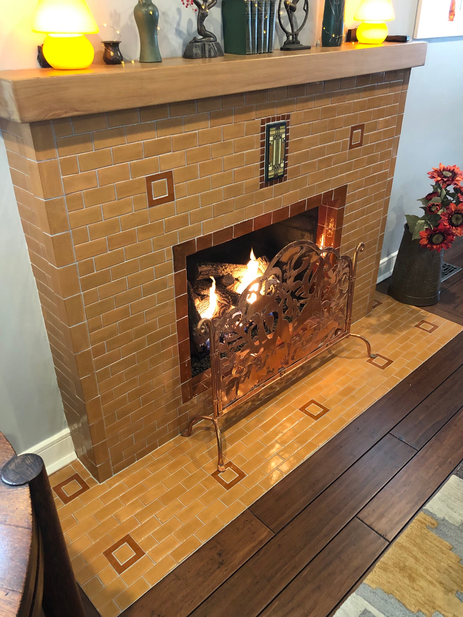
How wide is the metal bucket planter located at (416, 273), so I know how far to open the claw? 23 centimeters
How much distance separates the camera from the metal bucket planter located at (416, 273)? 325 centimeters
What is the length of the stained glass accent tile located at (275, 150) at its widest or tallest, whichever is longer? 19 centimeters
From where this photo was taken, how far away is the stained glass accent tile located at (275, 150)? 241 centimeters
